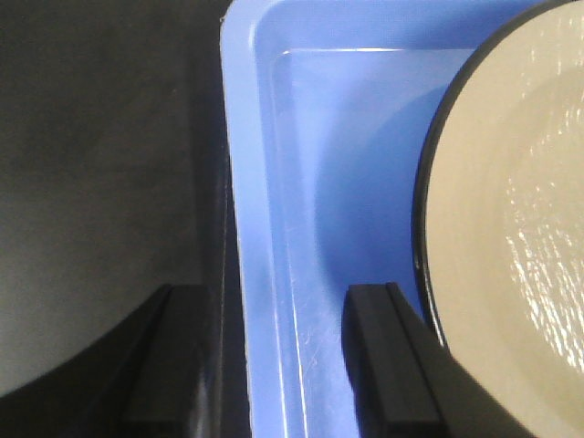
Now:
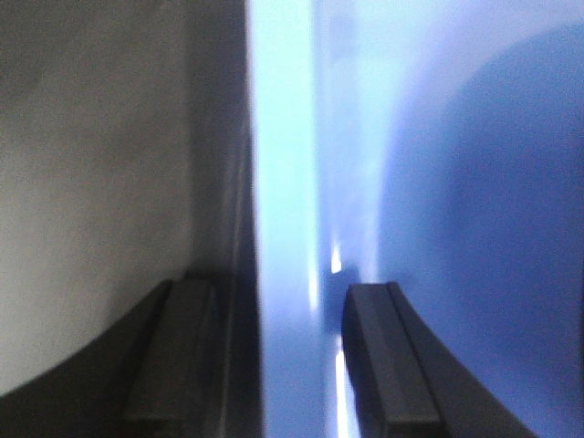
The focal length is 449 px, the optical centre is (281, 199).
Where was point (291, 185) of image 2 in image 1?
[264, 172]
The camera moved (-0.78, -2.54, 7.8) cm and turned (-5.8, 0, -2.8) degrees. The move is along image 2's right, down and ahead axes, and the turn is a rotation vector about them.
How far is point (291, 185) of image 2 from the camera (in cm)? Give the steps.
Same point in image 1: (264, 172)
Lens distortion: small
Without the rotation = (264, 172) rotated by (5.8, 0, 2.8) degrees = (266, 125)
Parallax in y = 125 - 185 = -60 px
Pixels from centre = 125 - 199 = -74 px
Depth = (focal length * move down - pixels from centre * move ahead) / parallax = (449 * (-2.54) - (-74) * 7.8) / (-60) = (-1140.46 - (-577.2)) / (-60) = -563.26 / (-60) = 9.4 cm
